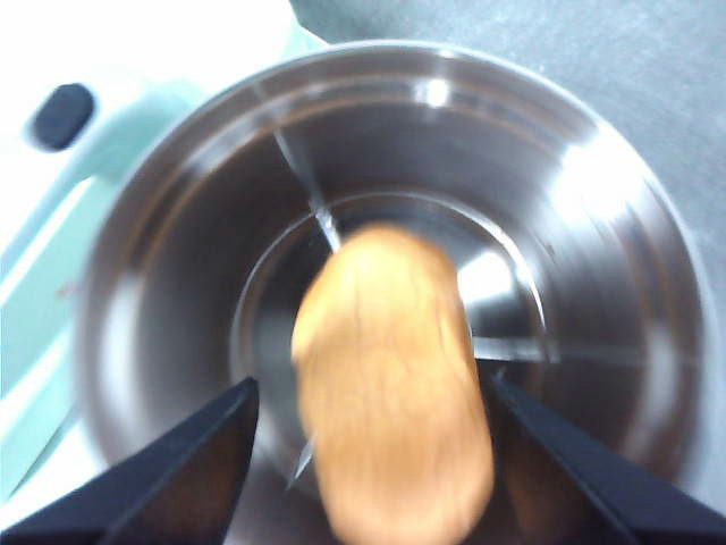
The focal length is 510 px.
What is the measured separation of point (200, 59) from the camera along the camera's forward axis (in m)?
0.182

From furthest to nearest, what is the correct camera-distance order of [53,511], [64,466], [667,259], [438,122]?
[64,466]
[438,122]
[667,259]
[53,511]

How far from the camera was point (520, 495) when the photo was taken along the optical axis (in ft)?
0.332

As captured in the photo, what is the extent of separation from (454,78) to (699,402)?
0.098m

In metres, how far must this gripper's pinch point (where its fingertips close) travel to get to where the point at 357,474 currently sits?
0.022

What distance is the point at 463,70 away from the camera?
134mm

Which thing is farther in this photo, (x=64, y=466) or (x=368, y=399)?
(x=64, y=466)

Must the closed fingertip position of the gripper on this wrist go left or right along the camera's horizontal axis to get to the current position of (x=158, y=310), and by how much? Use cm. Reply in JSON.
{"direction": "left", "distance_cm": 6.3}

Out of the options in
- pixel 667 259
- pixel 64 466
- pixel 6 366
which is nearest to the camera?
pixel 667 259

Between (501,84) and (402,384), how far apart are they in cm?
8.1

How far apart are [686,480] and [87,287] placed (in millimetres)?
152

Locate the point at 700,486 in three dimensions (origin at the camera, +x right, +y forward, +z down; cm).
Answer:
(16.1, 25.1, 10.6)

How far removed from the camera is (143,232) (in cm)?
13.9

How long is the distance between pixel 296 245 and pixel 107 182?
69 millimetres

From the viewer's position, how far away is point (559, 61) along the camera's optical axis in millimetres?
276

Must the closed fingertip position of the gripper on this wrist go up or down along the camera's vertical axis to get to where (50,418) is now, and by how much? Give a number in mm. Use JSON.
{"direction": "down", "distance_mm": 28}

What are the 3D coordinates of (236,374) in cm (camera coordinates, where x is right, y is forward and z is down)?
(-4.8, 18.2, 3.7)

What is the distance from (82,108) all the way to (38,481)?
0.510 ft

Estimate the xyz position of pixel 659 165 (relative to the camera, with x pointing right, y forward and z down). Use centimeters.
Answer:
(14.9, 26.6, -5.5)

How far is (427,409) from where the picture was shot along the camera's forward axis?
0.124 m

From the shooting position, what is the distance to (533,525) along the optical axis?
0.314 ft

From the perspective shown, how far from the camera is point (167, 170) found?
0.442 ft

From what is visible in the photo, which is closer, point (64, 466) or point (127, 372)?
point (127, 372)

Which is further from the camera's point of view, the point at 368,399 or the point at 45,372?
the point at 45,372

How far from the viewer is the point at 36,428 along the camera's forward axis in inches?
7.73

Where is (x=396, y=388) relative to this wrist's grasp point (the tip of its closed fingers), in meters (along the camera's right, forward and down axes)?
(0.005, 0.002, -0.001)

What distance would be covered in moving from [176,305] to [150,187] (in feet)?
0.126
